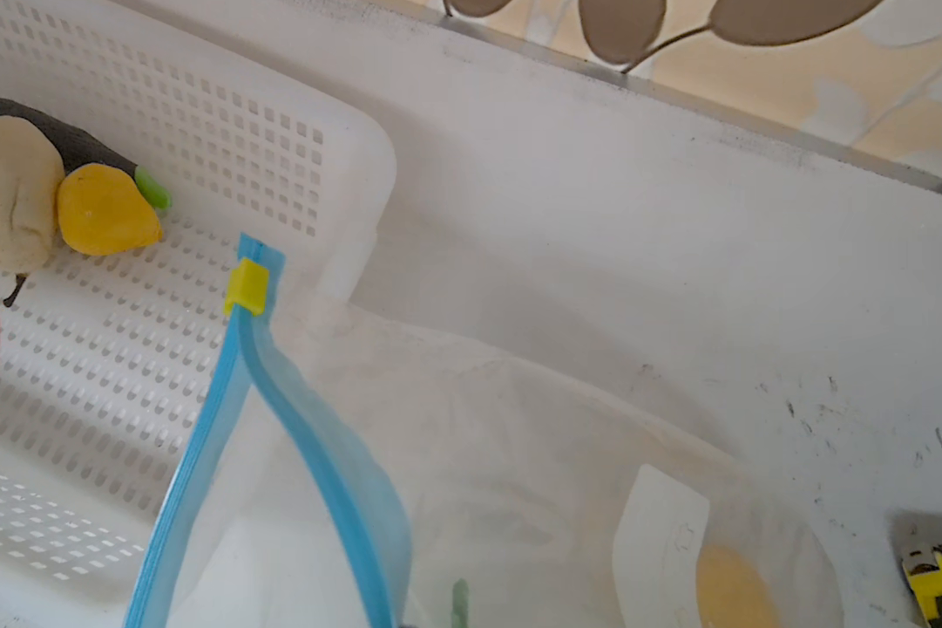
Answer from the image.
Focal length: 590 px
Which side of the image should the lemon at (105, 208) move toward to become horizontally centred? right
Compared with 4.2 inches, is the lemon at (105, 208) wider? nope
